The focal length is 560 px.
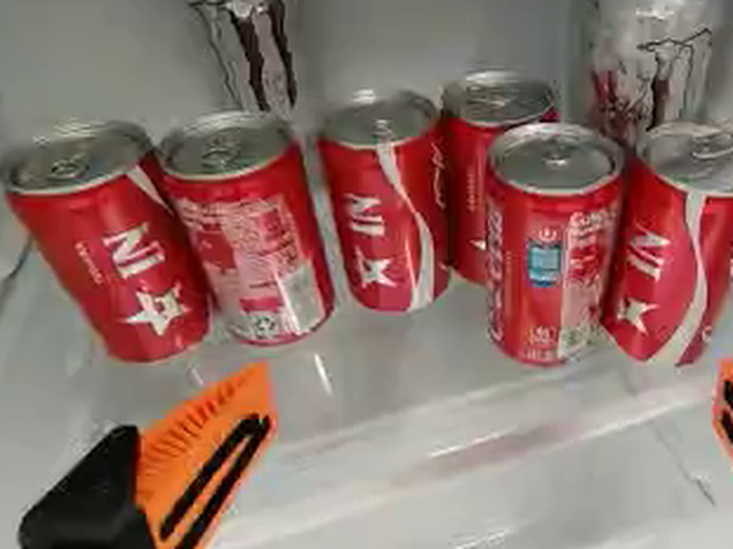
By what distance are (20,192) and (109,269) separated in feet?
0.137

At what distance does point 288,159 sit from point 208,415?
123 millimetres

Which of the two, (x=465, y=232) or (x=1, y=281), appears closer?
(x=465, y=232)

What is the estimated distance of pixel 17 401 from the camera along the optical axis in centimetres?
33.2

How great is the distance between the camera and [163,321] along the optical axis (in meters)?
0.283

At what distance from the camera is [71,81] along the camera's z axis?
1.240 feet

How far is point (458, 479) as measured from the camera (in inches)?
9.09

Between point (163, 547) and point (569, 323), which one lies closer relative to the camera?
point (163, 547)

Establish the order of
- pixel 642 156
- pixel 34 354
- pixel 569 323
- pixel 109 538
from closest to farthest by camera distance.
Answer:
pixel 109 538
pixel 642 156
pixel 569 323
pixel 34 354

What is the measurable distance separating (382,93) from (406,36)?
0.437 feet

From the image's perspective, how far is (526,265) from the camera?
223 mm

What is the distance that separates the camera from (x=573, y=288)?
22.6 cm

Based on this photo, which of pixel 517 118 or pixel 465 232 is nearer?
pixel 517 118

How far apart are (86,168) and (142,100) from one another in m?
0.157

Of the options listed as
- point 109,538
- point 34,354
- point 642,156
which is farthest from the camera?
point 34,354

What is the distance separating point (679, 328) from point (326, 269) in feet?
0.569

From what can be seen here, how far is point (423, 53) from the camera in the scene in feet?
1.281

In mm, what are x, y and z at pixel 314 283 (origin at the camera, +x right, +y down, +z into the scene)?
(-23, 4, 287)

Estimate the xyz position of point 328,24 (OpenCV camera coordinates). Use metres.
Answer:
(-0.023, -0.162, 0.372)

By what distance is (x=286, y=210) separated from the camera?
0.254m

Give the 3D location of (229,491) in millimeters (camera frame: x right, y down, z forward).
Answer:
(-36, 59, 168)

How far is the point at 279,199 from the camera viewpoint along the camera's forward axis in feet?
0.817

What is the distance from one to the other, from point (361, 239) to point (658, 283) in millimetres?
138
